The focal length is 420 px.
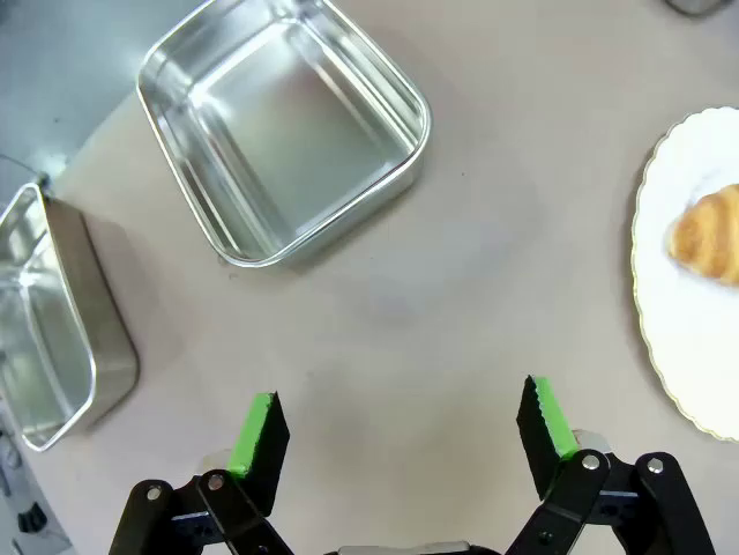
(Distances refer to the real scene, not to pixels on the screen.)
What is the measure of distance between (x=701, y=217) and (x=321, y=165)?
0.755ft

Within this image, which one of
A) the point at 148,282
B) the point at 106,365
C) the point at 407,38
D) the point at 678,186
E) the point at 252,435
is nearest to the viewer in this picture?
the point at 252,435

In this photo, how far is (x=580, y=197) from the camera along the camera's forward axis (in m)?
0.225

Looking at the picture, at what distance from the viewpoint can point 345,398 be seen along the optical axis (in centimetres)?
24.1

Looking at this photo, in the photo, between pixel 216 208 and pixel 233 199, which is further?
pixel 233 199

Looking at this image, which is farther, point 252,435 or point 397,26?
point 397,26

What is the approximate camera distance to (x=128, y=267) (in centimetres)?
27.6

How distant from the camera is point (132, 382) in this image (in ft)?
0.849

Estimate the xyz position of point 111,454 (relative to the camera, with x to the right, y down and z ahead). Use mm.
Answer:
(-206, 136, 270)

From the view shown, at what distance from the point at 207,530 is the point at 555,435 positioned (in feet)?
0.316

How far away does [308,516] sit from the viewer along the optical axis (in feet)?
0.786

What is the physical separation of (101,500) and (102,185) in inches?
10.41

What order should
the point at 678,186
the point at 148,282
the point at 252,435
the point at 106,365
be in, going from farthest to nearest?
the point at 148,282 → the point at 106,365 → the point at 678,186 → the point at 252,435

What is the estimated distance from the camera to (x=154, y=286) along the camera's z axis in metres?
0.271

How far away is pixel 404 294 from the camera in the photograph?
9.44 inches

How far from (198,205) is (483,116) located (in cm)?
17.5

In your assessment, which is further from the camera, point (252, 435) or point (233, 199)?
point (233, 199)

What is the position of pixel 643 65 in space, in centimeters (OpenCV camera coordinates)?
(19.1, -15.3, 22.0)

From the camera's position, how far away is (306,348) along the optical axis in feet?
0.813

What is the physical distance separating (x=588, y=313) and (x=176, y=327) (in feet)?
0.862

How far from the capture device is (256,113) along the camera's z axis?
0.263m

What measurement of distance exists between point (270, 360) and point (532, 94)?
0.772 feet

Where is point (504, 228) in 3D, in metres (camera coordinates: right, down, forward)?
(0.077, -0.032, 0.232)
